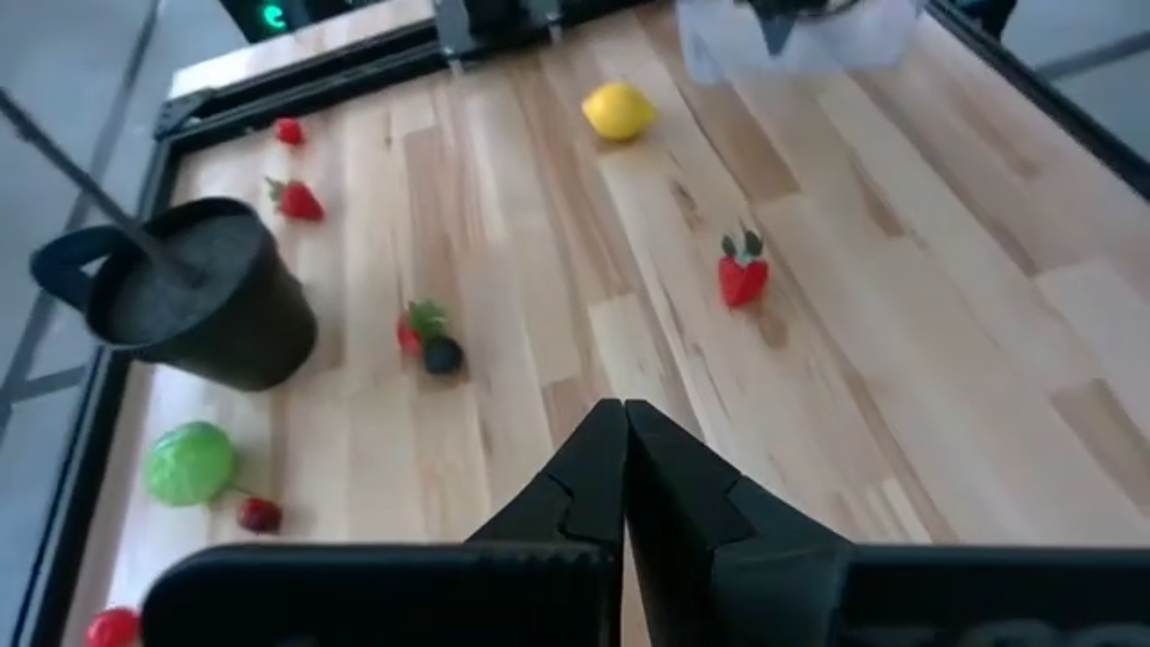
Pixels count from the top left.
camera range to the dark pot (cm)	36
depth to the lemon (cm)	45
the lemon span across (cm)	5
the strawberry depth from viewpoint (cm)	36
